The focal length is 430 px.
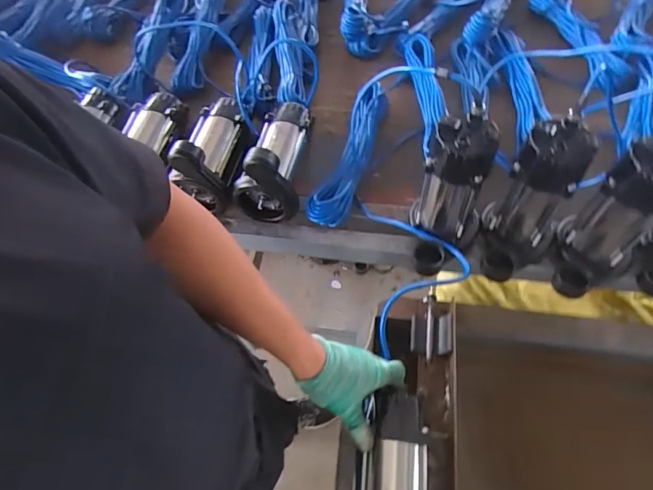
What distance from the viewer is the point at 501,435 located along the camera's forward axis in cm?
75.2

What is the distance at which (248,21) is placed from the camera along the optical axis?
1.103 m

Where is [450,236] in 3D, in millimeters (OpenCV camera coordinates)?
(209, -14, 721)

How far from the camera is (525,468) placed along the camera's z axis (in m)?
0.715

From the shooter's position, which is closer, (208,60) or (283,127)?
(283,127)

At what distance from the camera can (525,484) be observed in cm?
70.2

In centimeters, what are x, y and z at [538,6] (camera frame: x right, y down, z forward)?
(49.8, -56.1, 100.7)

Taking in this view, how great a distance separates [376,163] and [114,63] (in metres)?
0.821

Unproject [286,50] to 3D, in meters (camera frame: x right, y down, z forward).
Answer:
(-0.084, -0.409, 0.902)

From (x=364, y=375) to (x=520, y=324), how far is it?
330 millimetres

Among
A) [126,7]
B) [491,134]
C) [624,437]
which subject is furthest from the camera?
[126,7]

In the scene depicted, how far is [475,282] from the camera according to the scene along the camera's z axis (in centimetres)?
146.1

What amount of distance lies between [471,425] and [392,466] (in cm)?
30.2

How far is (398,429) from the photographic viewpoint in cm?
53.3

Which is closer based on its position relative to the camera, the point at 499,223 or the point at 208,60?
the point at 499,223

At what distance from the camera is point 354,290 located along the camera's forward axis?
5.210 ft

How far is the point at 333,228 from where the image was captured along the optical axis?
0.795 metres

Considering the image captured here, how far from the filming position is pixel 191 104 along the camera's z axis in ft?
2.979

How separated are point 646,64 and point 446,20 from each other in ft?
1.431

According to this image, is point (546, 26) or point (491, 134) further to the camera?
point (546, 26)

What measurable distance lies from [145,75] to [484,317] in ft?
2.911

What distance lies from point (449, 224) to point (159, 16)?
0.880 m

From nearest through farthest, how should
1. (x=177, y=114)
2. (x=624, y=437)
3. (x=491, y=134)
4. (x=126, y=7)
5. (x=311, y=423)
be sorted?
1. (x=491, y=134)
2. (x=624, y=437)
3. (x=177, y=114)
4. (x=126, y=7)
5. (x=311, y=423)
